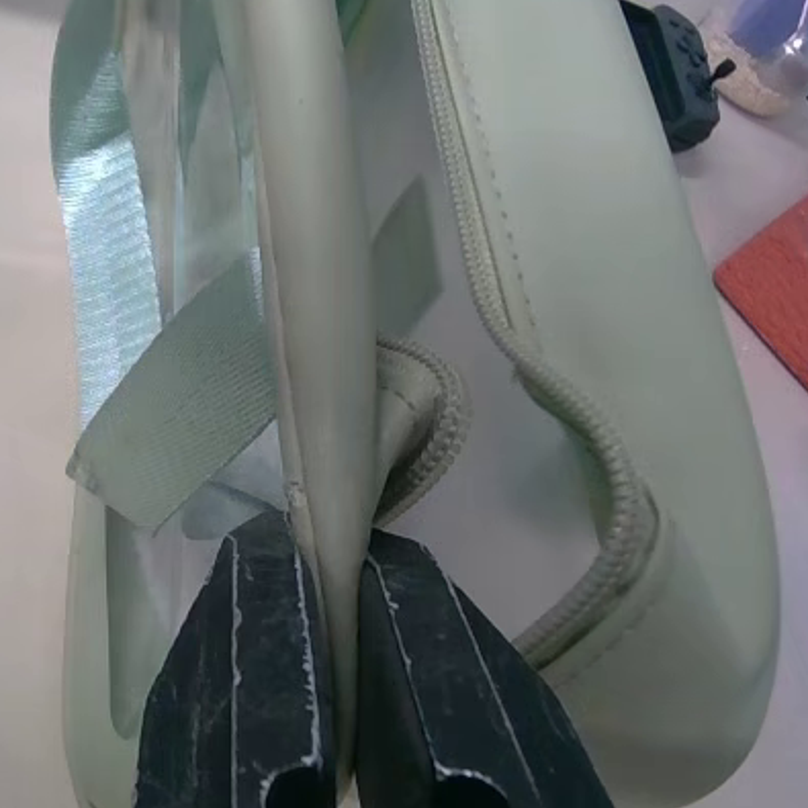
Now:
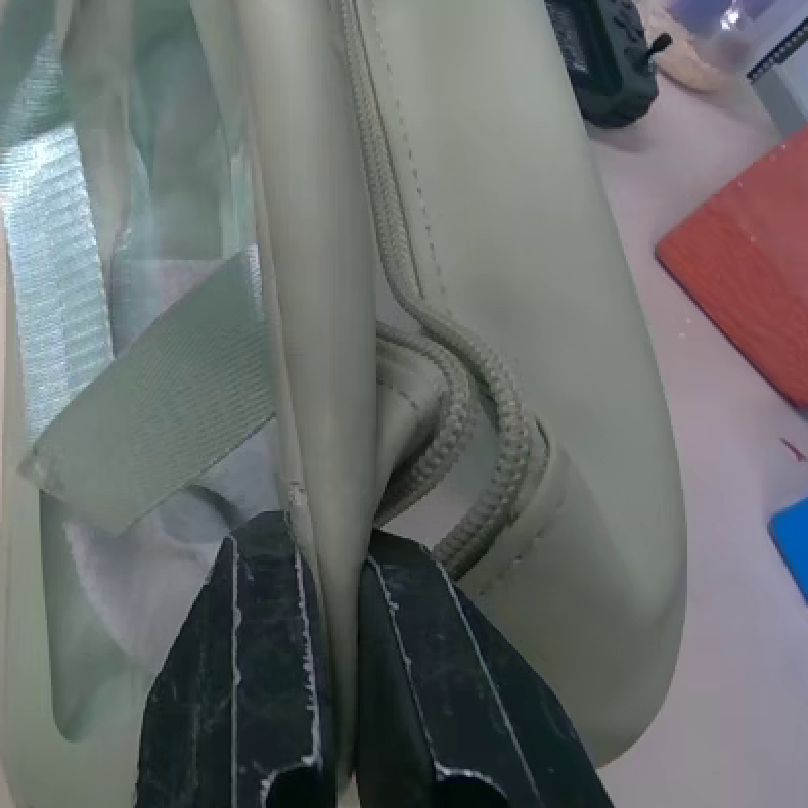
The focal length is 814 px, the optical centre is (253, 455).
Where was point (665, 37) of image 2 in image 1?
[728, 64]
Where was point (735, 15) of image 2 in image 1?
[799, 40]
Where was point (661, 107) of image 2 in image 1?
[722, 132]
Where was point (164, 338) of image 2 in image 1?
moved
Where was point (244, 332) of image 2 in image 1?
moved
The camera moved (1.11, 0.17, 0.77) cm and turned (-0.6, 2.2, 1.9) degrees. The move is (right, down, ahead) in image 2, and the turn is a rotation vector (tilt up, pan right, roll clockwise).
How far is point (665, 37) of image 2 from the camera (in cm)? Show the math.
Same point in image 1: (728, 64)
Lens distortion: small
Corrected for the turn = (728, 64) rotated by (0.6, -2.2, -1.9) degrees = (676, 47)
Shift in x = 676 - 665 = 11 px
Pixels from centre = 676 - 253 = 423 px
Depth = (focal length · move right - pixels from centre · move ahead) / shift = (814 · 1.11 - 423 · 0.77) / 11 = (903.54 - 325.71) / 11 = 577.83 / 11 = 52.5 cm
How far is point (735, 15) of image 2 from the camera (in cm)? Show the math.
Same point in image 1: (799, 40)
Lens distortion: small
Corrected for the turn = (799, 40) rotated by (0.6, -2.2, -1.9) degrees = (744, 22)
Shift in x = 744 - 735 = 9 px, too small to triangulate
Estimated depth ≈ 52.5 cm
